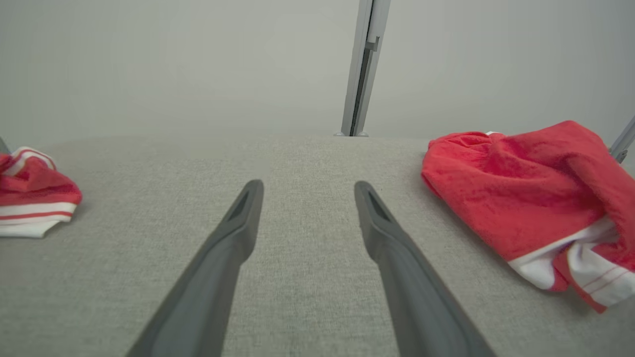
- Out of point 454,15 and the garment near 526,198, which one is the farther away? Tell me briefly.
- Point 454,15, by depth.
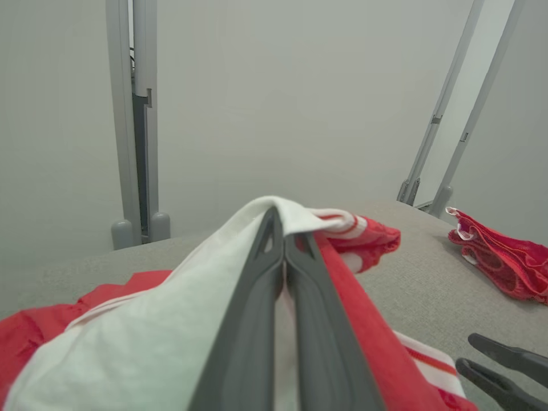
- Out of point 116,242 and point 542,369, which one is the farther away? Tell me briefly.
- Point 116,242, by depth.
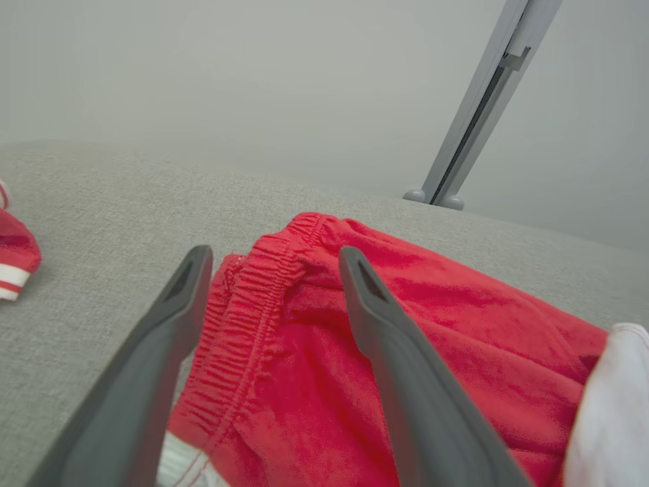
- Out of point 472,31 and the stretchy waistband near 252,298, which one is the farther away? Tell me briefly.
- Point 472,31, by depth.
